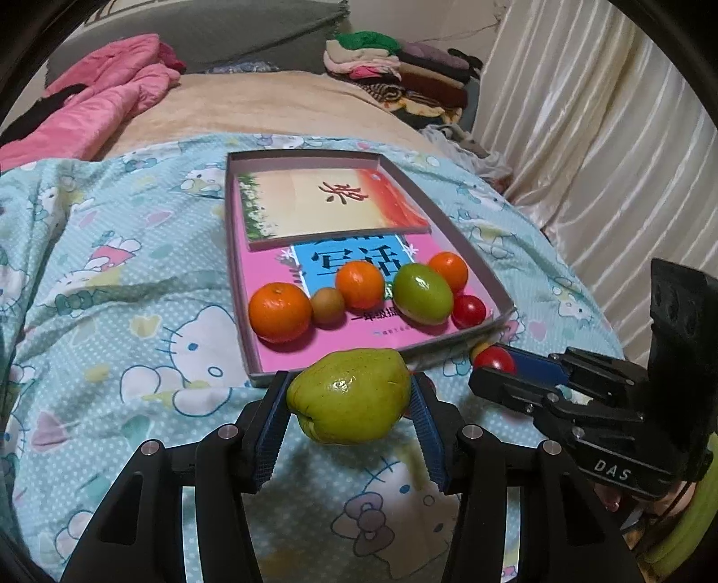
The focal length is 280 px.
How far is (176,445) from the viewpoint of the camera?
118 millimetres

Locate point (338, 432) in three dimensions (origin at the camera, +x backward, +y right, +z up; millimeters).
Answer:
(-91, -5, -45)

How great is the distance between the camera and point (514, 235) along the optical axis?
0.336 metres

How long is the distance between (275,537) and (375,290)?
0.177m

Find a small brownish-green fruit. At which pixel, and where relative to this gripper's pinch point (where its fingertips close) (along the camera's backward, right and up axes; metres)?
(328, 306), offset (-0.059, -0.017, 0.035)

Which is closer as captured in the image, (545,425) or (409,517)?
(545,425)

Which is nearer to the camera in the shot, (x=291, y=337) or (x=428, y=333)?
(x=291, y=337)

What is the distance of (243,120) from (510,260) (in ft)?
1.849

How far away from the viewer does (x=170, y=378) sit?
0.474ft

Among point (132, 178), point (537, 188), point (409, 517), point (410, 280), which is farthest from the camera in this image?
point (537, 188)

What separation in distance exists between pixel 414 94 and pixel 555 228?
44.46 inches

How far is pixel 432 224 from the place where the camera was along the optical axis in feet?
1.008

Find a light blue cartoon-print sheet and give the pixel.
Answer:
[112,278]

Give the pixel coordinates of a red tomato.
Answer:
(469, 311)

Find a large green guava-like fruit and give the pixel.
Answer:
(349, 397)

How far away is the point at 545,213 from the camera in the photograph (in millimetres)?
1154

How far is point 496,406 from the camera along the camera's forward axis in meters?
0.200

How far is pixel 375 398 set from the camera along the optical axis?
0.308ft

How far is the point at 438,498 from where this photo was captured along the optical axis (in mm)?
144

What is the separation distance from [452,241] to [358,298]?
0.149 m

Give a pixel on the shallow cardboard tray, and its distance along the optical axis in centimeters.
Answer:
(467,242), 26.8 centimeters

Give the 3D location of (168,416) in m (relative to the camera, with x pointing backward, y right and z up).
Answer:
(-0.121, -0.103, -0.061)

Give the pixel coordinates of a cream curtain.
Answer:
(584, 135)
